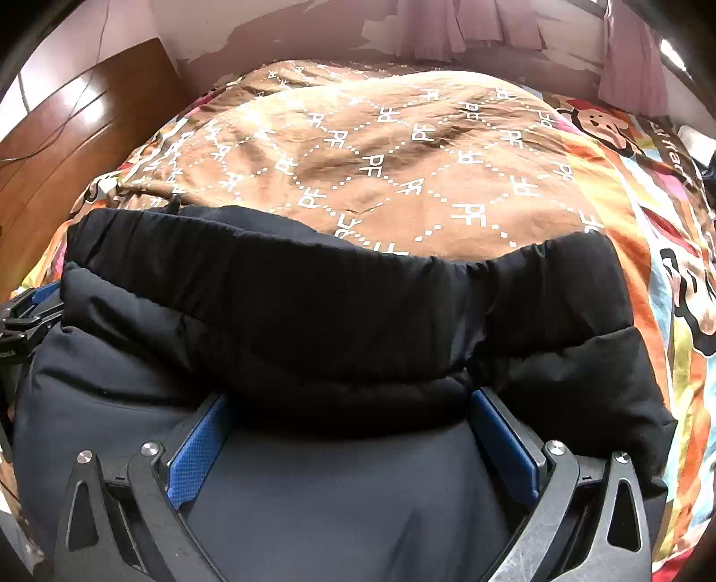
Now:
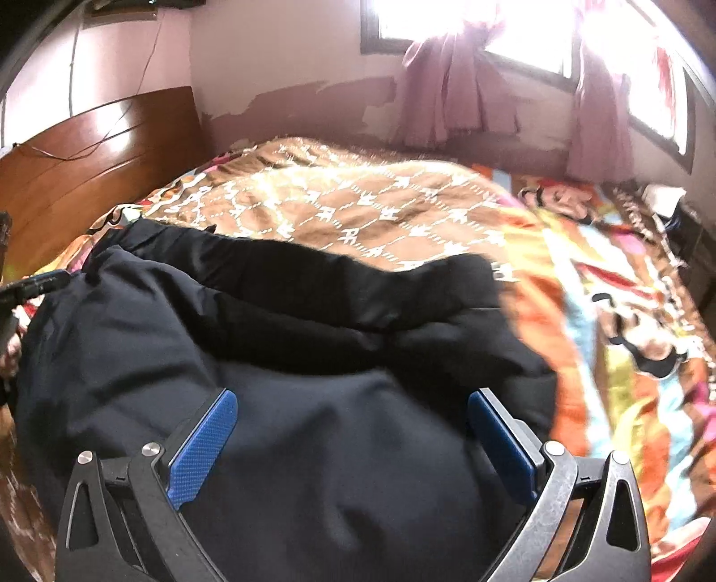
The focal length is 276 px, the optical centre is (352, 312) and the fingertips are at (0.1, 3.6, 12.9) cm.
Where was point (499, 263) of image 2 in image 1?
[586, 213]
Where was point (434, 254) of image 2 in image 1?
[496, 194]
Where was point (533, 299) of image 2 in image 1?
[627, 270]
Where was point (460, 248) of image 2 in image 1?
[527, 187]
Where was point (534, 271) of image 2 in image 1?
[622, 228]
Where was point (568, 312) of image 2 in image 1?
[654, 285]
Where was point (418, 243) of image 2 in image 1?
[470, 176]
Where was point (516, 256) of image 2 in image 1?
[595, 203]
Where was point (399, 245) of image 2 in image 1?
[445, 178]
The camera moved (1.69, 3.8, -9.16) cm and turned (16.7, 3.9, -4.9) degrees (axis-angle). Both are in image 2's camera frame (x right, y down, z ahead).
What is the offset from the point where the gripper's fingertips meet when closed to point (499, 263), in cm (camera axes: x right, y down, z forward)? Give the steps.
Same point in image 1: (586, 213)
Lens distortion: too large to triangulate
Depth by eye ≈ 27.1 cm
Right of the camera ≈ 16.2 cm
Down from the camera ≈ -5.4 cm
Offset = (right, down, depth) − fingertips = (16.2, -5.4, 27.1) − (0.1, 3.6, 12.9) = (16.1, -9.0, 14.2) cm
If I closed now, would that point be between the fingertips? no
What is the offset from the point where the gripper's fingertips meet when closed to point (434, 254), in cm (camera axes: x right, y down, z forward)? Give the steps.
Same point in image 1: (496, 194)
Lens distortion: too large to triangulate
Depth by eye ≈ 30.7 cm
Right of the camera ≈ 9.5 cm
Down from the camera ≈ -6.7 cm
Offset = (right, down, depth) − fingertips = (9.5, -6.7, 30.7) − (0.1, 3.6, 12.9) = (9.4, -10.3, 17.8) cm
If I closed now, would that point be between the fingertips? no
